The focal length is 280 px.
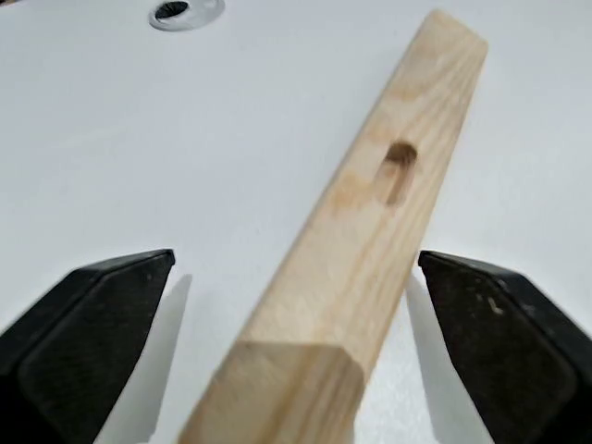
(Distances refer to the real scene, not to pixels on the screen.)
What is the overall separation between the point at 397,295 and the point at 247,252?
0.205 ft

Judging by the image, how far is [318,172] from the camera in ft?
0.45

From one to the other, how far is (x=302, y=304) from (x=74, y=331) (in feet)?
0.17

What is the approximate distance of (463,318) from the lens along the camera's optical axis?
0.07 metres

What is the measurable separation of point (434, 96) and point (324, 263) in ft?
0.32

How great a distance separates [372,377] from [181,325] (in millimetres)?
72

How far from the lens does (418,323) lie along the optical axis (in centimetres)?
10.1

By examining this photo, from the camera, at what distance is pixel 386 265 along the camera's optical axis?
0.288 feet

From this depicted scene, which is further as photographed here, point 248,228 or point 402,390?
point 248,228

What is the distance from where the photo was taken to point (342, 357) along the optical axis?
73 mm

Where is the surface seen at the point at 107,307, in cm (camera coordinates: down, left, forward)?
(1.6, 4.4, 6.6)

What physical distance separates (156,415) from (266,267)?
0.203 ft

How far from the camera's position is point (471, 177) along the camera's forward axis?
0.421ft

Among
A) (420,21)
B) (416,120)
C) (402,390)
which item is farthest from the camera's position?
(420,21)

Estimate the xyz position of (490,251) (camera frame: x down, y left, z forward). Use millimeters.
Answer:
(5, -77, 111)

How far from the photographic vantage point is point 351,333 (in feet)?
0.25

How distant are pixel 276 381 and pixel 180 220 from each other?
90 mm

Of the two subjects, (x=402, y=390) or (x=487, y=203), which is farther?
(x=487, y=203)

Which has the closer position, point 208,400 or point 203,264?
point 208,400

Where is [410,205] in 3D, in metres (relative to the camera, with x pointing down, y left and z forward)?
(-0.012, -0.041, 0.101)

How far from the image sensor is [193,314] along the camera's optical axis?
0.11 meters

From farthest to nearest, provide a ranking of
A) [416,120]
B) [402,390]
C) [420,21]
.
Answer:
[420,21] > [416,120] > [402,390]

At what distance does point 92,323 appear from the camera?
6.1cm
